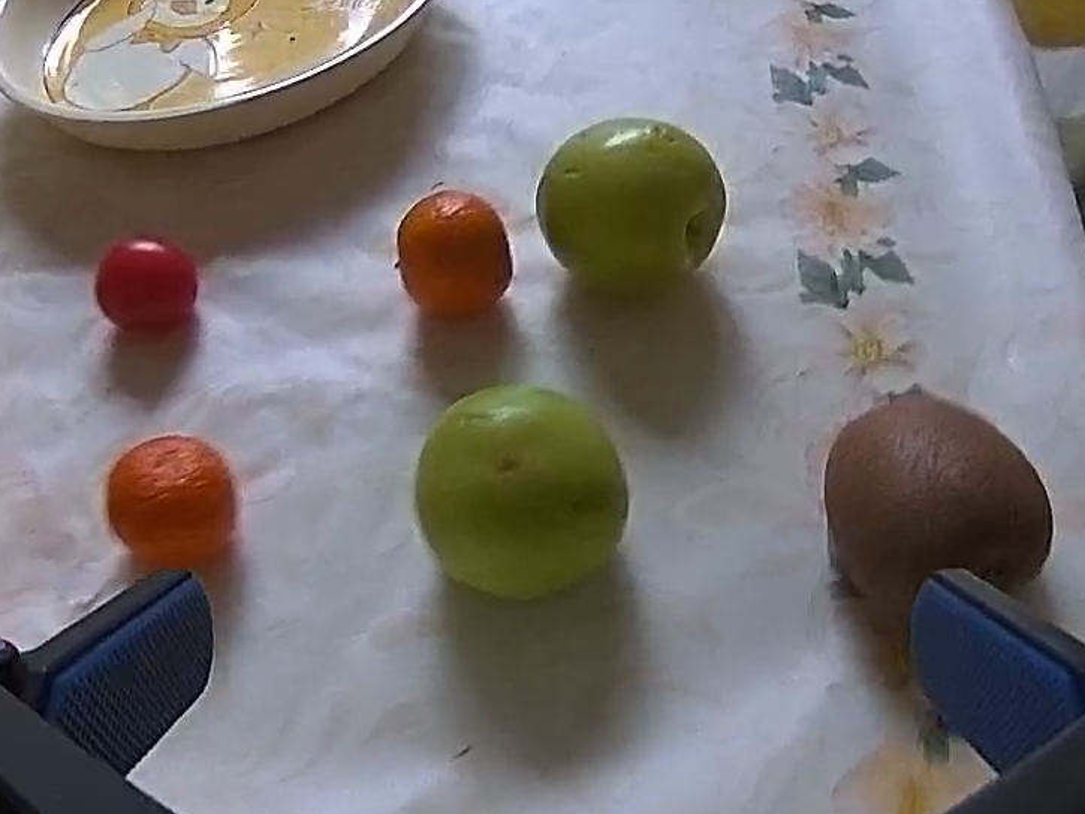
Query: width of the green apple near [520, 479] less than 2 cm? True or false?
Result: false
Query: Horizontally in the image, is the kiwi near [927, 485] on the left or the right of the green apple near [520, 479]?
Result: right
